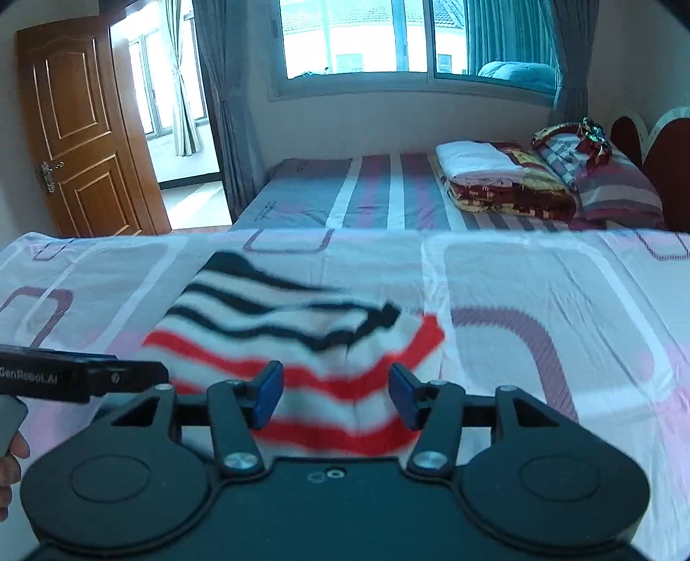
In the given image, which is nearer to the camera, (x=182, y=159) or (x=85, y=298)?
(x=85, y=298)

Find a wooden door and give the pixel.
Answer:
(82,130)

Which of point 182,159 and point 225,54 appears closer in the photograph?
point 225,54

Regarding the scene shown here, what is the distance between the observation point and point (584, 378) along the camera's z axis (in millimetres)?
198

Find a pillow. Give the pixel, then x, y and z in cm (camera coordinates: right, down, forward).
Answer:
[604, 181], at (104.9, -45.2, 89.1)

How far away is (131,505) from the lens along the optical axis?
0.132ft

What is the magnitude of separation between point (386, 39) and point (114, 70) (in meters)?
1.77

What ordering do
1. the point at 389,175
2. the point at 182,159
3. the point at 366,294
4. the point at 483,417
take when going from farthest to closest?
the point at 182,159 → the point at 389,175 → the point at 366,294 → the point at 483,417

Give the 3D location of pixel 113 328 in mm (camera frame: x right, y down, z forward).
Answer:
(-241, 34, 282)

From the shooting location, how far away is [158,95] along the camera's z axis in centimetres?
264.6

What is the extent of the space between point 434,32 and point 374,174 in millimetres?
932

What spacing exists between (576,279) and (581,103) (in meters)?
1.78

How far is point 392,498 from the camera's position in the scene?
0.05m

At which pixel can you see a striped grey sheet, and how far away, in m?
[367,194], 1.192 m

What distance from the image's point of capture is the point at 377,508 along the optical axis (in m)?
0.05

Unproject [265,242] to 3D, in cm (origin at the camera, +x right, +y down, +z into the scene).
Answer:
(-9.2, -6.7, 39.1)

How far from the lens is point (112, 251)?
1.394 feet

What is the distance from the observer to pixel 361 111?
1497 mm

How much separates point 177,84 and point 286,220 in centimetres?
290.9

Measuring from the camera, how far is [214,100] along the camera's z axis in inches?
54.70
